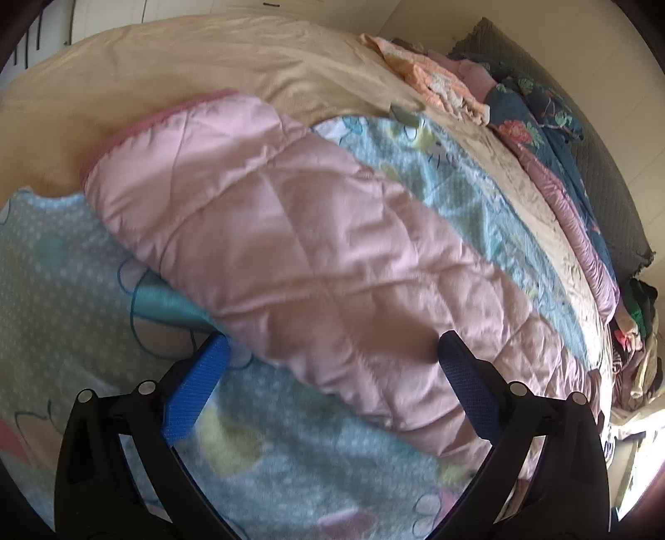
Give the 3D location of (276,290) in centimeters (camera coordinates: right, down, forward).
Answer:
(-2.2, 1.0, 9.8)

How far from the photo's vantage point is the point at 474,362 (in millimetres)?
83

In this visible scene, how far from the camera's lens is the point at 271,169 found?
0.138 metres

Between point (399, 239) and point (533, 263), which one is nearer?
point (399, 239)

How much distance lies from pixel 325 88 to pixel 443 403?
0.348 m

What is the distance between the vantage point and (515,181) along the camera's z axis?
56.1 centimetres

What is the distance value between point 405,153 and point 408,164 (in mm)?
14

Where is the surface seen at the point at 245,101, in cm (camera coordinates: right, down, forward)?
(-6.4, -12.0, 15.4)

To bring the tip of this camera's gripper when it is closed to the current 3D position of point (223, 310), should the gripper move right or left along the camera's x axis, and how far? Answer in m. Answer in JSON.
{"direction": "left", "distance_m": 0.042}

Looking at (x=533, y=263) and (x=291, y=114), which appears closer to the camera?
(x=291, y=114)

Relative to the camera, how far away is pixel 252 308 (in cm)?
9.3

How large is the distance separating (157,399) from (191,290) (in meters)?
0.047

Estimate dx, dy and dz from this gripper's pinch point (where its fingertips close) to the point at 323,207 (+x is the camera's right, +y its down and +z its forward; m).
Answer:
(-0.004, -0.065, 0.003)

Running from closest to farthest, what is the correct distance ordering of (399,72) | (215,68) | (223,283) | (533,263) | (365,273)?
1. (223,283)
2. (365,273)
3. (215,68)
4. (533,263)
5. (399,72)

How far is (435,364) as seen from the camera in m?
0.111

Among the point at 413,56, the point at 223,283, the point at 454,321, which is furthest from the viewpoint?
the point at 413,56

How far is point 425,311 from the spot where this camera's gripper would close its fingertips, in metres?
0.052

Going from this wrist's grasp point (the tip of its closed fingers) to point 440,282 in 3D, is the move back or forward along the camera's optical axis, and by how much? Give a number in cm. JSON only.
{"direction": "forward", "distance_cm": 2.5}

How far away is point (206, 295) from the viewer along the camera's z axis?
0.300 feet

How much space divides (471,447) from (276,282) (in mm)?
137

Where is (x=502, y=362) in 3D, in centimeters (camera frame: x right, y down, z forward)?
(12.4, 7.1, 14.6)

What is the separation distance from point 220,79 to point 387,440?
1.097ft

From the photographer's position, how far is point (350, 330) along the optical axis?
0.337ft

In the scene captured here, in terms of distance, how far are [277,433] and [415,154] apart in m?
0.277

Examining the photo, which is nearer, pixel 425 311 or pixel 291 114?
pixel 425 311

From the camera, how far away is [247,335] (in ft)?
0.301

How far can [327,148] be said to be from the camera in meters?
0.173
